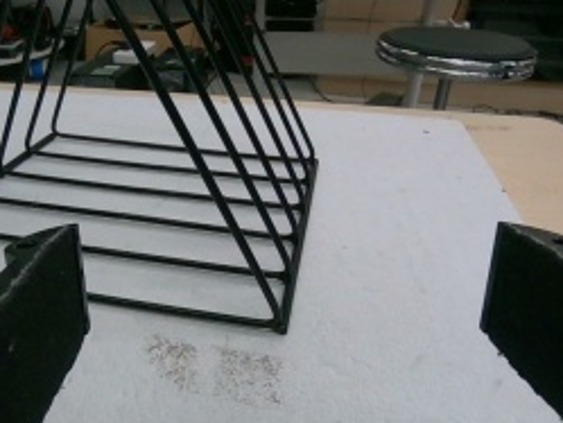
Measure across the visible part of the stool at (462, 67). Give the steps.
Physical size ≈ 23.5 cm
Endpoints: (403, 67), (532, 67)
Apparent size = 532 − 403 = 129 px
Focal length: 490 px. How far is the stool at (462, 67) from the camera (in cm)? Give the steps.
Depth = focal length × physical size ÷ apparent size = 490 × 23.5 ÷ 129 = 89.3 cm
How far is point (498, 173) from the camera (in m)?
0.360
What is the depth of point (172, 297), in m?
0.212
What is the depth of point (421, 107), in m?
2.301
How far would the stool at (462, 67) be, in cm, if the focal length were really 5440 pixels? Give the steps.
Depth = focal length × physical size ÷ apparent size = 5440 × 23.5 ÷ 129 = 991.0 cm
